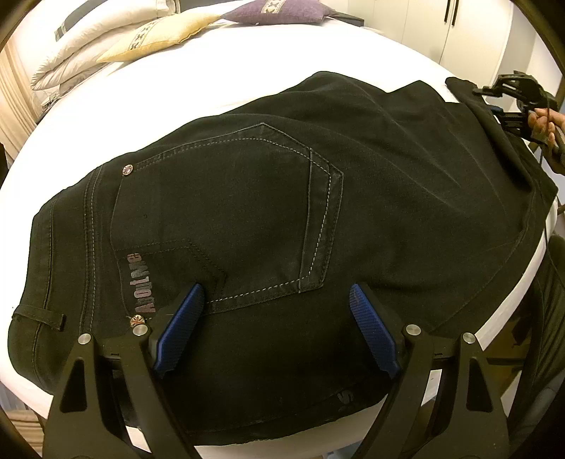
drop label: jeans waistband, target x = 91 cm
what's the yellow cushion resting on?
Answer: The yellow cushion is on the white bed.
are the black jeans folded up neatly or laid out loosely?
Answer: laid out loosely
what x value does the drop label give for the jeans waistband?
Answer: The label gives x = 91 cm for the waistband.
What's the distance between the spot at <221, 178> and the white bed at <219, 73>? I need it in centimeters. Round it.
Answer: 28
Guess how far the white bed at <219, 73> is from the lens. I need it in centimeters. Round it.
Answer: 28
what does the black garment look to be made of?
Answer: denim
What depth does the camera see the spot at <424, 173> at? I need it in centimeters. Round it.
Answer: 14
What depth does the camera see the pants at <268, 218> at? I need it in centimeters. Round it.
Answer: 12
